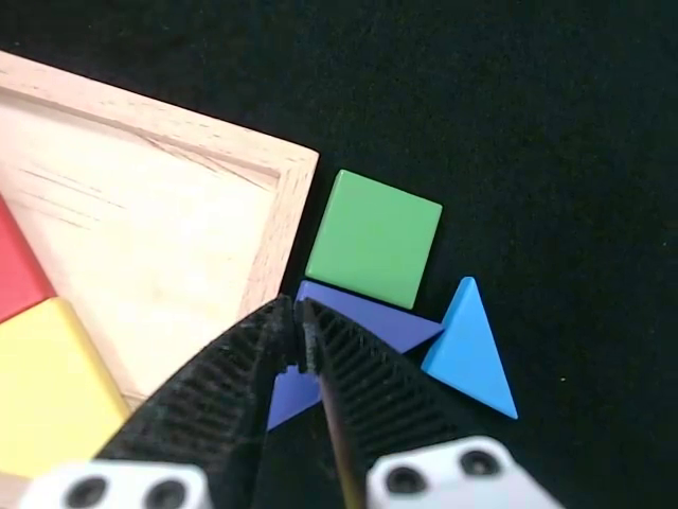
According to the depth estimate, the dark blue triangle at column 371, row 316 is 14.9 centimeters from the camera.
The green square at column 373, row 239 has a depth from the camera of 15.1 centimeters.
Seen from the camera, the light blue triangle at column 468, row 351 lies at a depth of 15.3 centimeters.
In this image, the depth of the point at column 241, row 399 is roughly 9.2 centimeters.
